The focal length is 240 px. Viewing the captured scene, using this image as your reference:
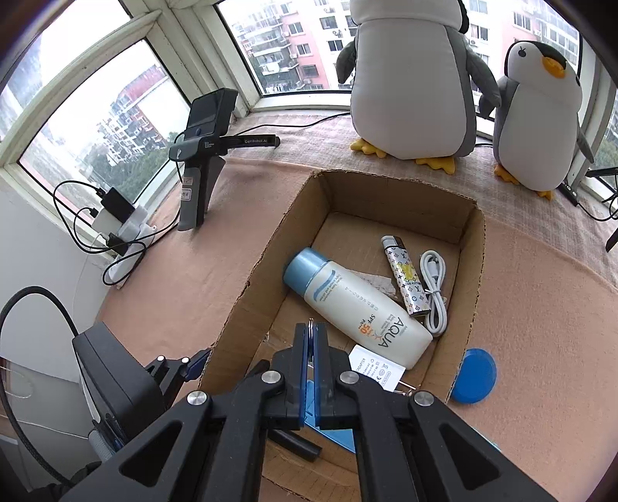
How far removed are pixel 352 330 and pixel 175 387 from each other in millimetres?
167

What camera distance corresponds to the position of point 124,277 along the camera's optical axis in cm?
33.8

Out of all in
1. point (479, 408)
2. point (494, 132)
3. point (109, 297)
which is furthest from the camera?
point (109, 297)

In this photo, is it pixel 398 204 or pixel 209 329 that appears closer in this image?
pixel 398 204

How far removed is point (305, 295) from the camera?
0.213 meters

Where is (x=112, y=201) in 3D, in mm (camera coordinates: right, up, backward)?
(-343, 115, -296)

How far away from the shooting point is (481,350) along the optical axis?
0.524 ft

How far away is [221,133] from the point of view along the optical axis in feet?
0.922

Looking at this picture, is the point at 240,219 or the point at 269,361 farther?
the point at 240,219

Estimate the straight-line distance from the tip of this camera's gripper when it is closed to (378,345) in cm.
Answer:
7.8

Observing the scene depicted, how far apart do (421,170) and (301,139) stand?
0.208m

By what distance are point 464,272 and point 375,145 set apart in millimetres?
209

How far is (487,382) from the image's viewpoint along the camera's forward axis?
14.5 centimetres

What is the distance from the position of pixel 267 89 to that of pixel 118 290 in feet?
1.766

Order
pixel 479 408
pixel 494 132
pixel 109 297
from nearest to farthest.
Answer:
pixel 479 408 → pixel 494 132 → pixel 109 297

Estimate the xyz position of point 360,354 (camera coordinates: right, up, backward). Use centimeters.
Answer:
(4.0, -6.8, -17.9)

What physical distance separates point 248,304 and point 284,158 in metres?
0.257

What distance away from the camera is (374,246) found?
0.239m

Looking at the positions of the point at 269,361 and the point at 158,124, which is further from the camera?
the point at 158,124

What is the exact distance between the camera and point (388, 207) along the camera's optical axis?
0.226 m

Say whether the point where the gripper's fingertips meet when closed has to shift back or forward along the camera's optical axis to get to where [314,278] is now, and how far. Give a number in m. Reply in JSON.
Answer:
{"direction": "forward", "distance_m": 0.080}

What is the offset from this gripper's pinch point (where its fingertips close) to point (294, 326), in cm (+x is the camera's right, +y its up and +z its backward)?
(-1.7, -2.0, -9.9)

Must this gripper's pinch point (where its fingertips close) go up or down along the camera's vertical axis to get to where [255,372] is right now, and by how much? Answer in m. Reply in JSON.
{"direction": "down", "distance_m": 0.062}

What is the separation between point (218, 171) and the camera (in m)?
0.339

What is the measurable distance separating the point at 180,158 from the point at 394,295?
326 millimetres

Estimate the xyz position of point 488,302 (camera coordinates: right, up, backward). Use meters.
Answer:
(0.174, -0.034, -0.184)

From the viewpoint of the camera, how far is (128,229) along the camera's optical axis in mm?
323
